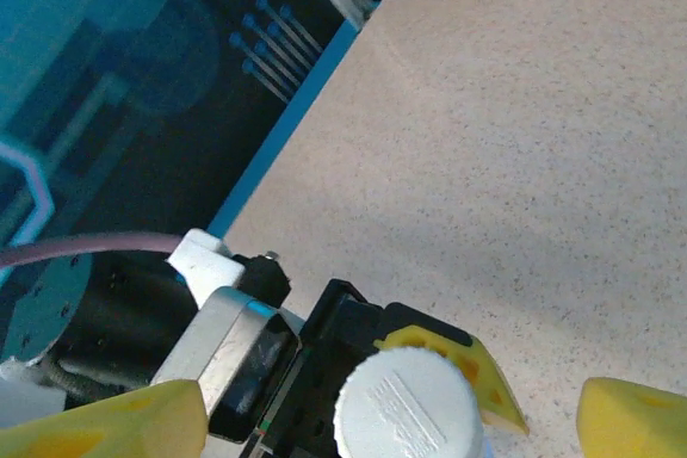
camera-to-white cap at pixel (407,415) distance (cm):
12.9
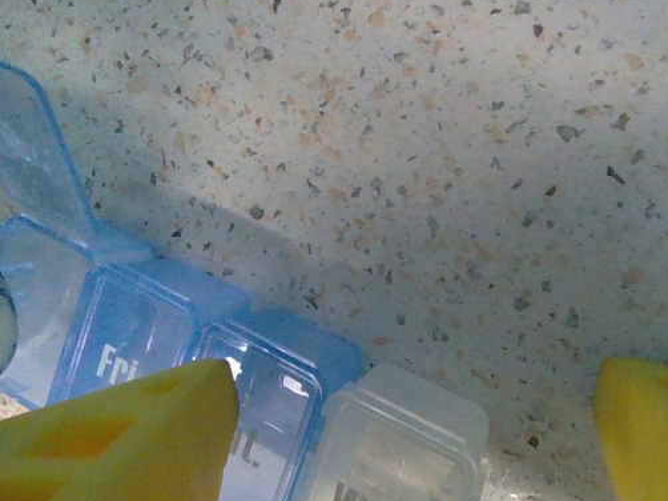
camera-to-box at pixel (402,440) distance (cm):
8.9
